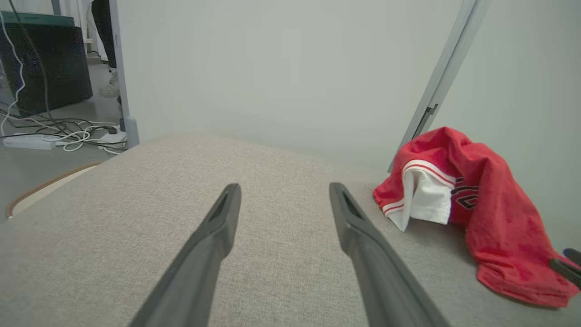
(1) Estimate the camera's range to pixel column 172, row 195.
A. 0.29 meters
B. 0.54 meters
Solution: A.
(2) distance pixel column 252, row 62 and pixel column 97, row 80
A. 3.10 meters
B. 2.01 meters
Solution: B.
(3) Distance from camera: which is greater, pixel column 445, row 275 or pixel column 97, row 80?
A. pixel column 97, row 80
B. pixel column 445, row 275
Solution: A.
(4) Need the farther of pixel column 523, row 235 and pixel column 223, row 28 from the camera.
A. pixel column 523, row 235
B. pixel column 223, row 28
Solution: B.
